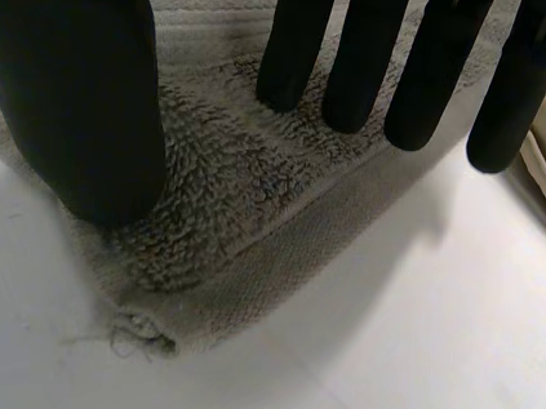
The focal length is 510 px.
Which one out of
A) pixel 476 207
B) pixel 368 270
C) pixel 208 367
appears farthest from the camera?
pixel 476 207

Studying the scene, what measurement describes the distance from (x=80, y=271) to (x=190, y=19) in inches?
3.33

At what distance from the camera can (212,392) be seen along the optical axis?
0.100 m

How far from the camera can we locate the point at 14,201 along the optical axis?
0.335 ft

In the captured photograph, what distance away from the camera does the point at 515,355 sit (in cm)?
14.3

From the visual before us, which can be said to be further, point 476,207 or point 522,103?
point 476,207

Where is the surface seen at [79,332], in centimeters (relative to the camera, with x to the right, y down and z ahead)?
(-3.5, 2.3, 9.6)

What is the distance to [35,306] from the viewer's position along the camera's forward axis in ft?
0.311

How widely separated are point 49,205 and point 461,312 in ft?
0.358

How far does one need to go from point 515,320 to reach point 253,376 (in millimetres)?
91

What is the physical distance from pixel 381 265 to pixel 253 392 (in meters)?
0.052

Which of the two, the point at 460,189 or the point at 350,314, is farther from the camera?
the point at 460,189

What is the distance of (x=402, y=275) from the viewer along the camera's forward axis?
0.139 m

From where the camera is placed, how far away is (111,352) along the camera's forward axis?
96 millimetres

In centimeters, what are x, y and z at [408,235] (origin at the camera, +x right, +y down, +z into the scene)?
(4.0, 0.9, 14.8)

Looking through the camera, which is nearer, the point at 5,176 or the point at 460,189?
the point at 5,176

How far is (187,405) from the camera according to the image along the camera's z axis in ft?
0.320

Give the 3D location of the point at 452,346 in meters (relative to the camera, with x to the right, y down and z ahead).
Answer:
(0.048, 0.038, 0.133)

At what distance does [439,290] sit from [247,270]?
0.060 m

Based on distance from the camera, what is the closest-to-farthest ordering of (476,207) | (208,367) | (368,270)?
(208,367) → (368,270) → (476,207)

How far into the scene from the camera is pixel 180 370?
100 mm

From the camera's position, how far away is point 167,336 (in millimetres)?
101

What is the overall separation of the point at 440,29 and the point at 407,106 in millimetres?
22
